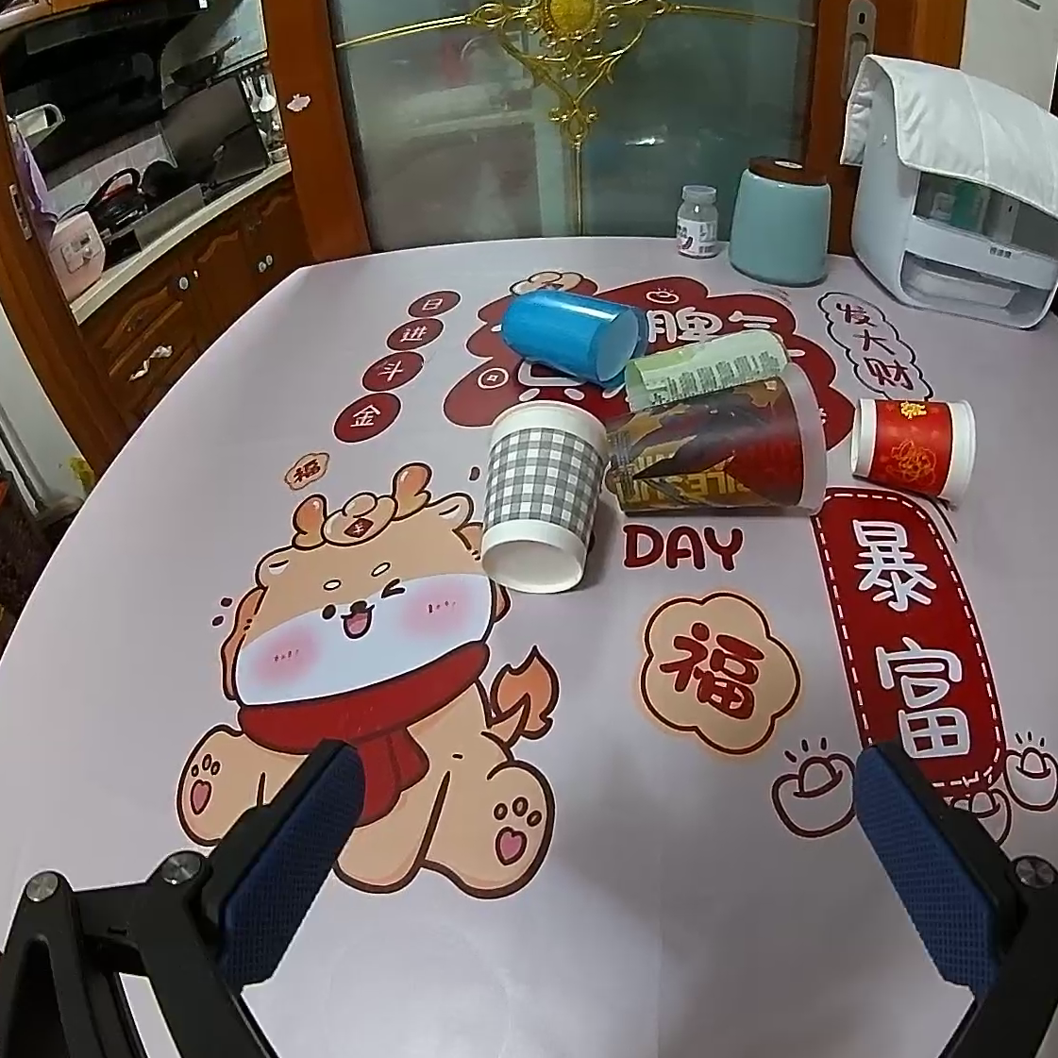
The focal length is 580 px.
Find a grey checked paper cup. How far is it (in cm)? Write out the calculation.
Position in the image: (545, 471)
Edges: (533, 592), (552, 402)
Apparent span = sqrt((552 - 533)^2 + (592 - 402)^2) = 191 px
Real span ≈ 10.3 cm
Distance = focal length * real span / apparent span = 580 * 10.3 / 191 = 31.3 cm
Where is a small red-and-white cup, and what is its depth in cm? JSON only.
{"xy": [913, 445], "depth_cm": 32.4}
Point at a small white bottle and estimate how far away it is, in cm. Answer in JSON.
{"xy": [697, 216], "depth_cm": 57.2}
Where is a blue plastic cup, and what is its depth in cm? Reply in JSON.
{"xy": [577, 335], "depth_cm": 39.6}
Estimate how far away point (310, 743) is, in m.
0.263
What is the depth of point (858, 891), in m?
0.215
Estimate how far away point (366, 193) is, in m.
0.638
